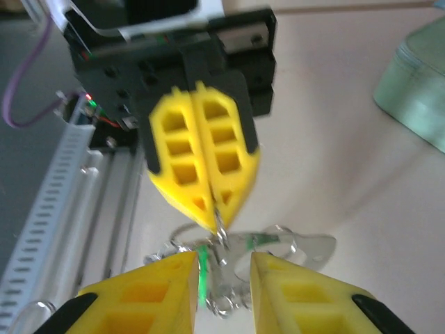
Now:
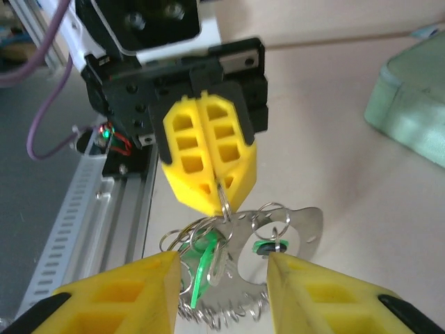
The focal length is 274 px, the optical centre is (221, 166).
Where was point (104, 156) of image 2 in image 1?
[91, 126]
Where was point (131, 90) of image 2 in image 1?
moved
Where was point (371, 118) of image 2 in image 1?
[381, 99]
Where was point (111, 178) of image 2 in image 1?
[98, 151]
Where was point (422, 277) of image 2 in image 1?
[417, 275]
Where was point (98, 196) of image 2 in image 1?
[84, 170]
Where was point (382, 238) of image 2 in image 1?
[380, 231]
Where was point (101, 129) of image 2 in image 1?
[87, 97]
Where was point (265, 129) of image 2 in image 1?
[268, 114]
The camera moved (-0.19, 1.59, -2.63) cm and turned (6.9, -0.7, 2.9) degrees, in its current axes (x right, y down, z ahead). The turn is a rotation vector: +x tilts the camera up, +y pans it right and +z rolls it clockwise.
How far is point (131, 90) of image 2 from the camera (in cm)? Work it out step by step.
Match in image 1: it moved, so can't triangulate
Estimated depth ≈ 16.1 cm
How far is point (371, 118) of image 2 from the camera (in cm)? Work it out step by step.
Match in image 1: (381, 99)
Lens distortion: small
Corrected for the turn = (381, 99) rotated by (-6.9, 0.7, -2.9) degrees = (379, 125)
Parallax in x = 379 - 371 = 8 px, too small to triangulate
Estimated depth ≈ 43.4 cm
